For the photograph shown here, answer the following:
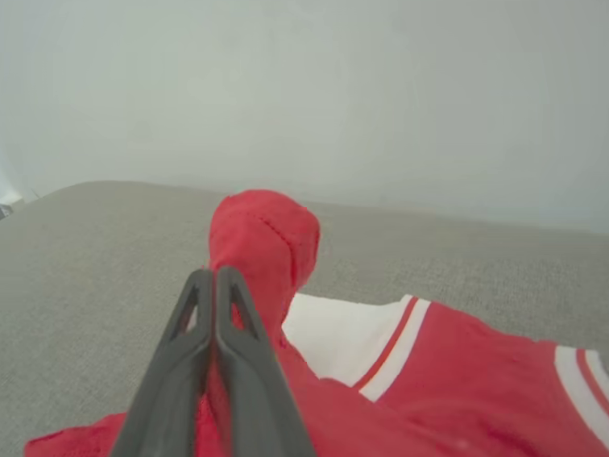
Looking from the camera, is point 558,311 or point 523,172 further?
point 523,172

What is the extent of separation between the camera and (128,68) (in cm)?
63.8

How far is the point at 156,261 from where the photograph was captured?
34.4 cm

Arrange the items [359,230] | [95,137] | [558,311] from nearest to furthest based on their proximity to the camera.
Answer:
[558,311] < [359,230] < [95,137]

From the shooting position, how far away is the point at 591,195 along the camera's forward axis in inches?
17.93

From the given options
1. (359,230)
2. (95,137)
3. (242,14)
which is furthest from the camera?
(95,137)

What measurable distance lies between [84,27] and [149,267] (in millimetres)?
536

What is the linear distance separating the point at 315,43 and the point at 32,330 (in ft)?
1.451

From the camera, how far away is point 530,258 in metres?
0.298

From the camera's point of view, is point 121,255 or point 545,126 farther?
point 545,126

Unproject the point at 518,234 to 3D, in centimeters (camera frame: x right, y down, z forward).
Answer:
(15.9, 0.6, 33.0)

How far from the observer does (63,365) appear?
0.236m

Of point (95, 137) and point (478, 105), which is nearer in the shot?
point (478, 105)

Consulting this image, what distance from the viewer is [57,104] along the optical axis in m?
0.751

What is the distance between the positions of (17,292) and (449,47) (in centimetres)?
49.7

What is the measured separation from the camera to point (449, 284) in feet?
0.906

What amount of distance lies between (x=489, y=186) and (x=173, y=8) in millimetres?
477

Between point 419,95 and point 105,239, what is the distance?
1.260 ft

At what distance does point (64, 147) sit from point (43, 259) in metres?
0.541

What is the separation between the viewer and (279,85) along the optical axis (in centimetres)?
54.7

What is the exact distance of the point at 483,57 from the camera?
0.444 metres

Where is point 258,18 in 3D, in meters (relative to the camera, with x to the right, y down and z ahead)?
(-0.061, -0.265, 0.521)

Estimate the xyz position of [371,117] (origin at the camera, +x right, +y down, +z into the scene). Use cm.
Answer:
(7.8, -13.4, 51.6)
